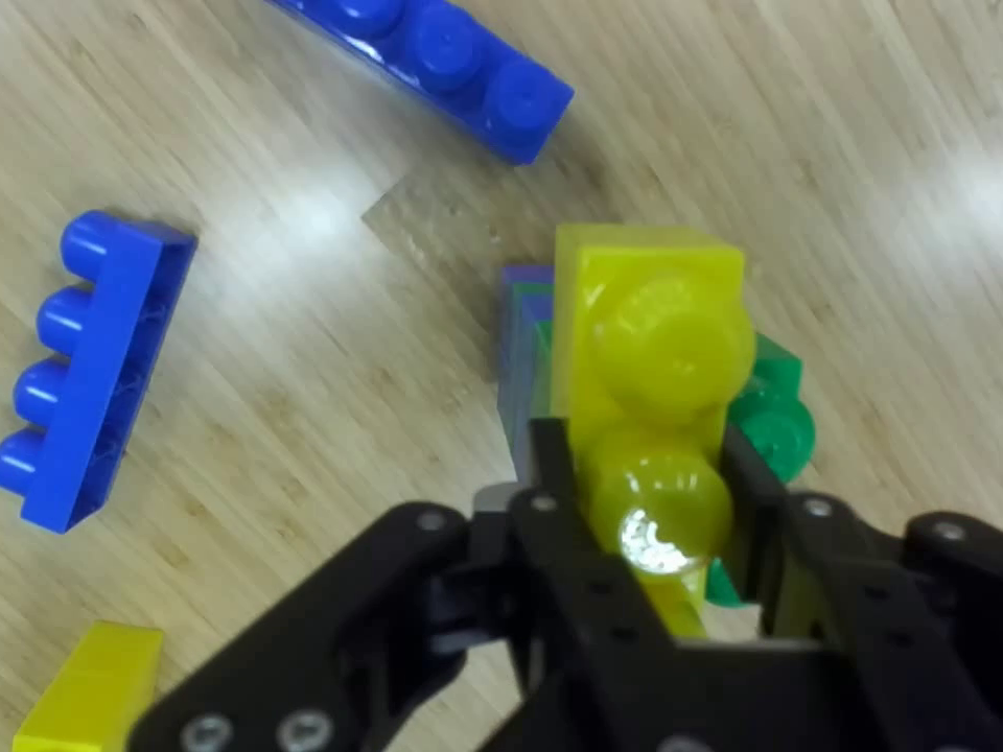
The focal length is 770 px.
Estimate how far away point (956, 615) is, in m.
0.117
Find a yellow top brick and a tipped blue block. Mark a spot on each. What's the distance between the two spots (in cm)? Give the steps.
Yellow top brick: pixel (652, 401), depth ≈ 14.2 cm
Tipped blue block: pixel (99, 367), depth ≈ 29.1 cm
Difference in the image plane ≈ 18.1 cm
Depth difference = 29.1 - 14.2 = 14.9 cm
Total distance = sqrt(difference in the image plane^2 + depth difference^2) = sqrt(18.1^2 + 14.9^2) = 23.4 cm
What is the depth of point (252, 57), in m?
0.296
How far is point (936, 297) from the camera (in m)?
0.353
